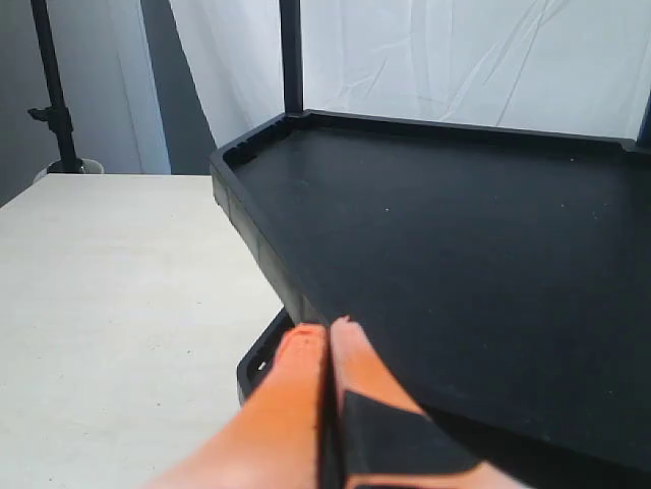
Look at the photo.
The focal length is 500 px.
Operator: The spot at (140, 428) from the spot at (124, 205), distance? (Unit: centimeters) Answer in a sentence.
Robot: The real-world distance between the spot at (140, 428) and the spot at (124, 205) is approximately 38 centimeters.
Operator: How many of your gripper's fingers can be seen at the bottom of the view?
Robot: Two fingers
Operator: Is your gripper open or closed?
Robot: Your gripper is closed, with its fingertips together.
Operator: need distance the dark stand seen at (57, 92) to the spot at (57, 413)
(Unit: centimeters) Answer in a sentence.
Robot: Going straight from the dark stand seen at (57, 92) to the spot at (57, 413) covers 57 centimeters.
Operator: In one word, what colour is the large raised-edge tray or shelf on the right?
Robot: Black
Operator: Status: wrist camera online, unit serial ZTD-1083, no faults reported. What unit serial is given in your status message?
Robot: ZTD-1083
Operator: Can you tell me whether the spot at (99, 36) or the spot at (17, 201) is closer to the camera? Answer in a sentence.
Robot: Weighing the spot at (99, 36) against the spot at (17, 201) for camera distance, the nearer is the spot at (17, 201).
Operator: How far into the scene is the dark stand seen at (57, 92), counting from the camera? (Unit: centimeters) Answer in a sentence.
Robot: The dark stand seen at (57, 92) appears at a camera distance of 78 centimeters.
